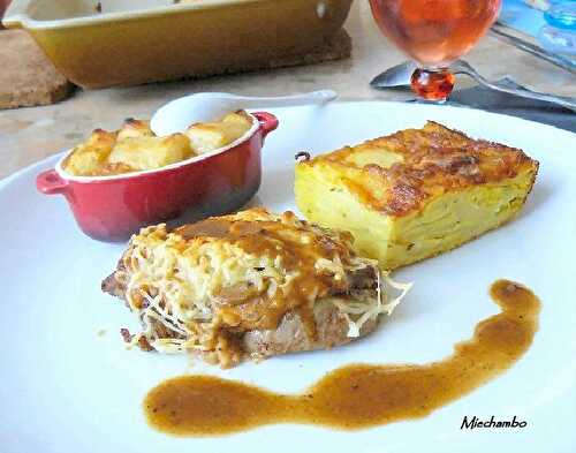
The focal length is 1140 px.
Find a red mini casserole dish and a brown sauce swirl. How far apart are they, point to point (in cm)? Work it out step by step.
Red mini casserole dish: at (165, 188), depth ≈ 53.2 cm
Brown sauce swirl: at (355, 384), depth ≈ 44.5 cm
Difference in the image plane ≈ 11.5 cm
Depth difference = 53.2 - 44.5 = 8.7 cm
Straight-line distance = √(difference in the image plane² + depth difference²) = √(11.5² + 8.7²) = 14.4 cm
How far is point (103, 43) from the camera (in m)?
0.708
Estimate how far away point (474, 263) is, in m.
0.511
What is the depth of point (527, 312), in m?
0.473
